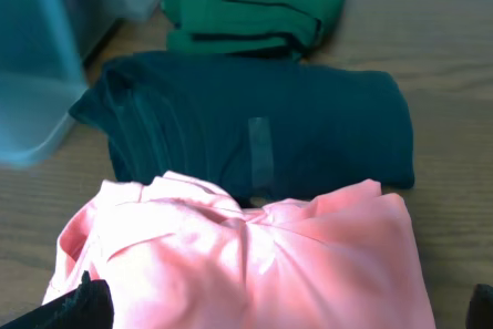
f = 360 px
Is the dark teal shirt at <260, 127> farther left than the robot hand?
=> Yes.
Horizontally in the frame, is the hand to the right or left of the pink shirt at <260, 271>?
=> Right.
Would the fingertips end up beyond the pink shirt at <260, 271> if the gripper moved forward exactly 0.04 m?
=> No.
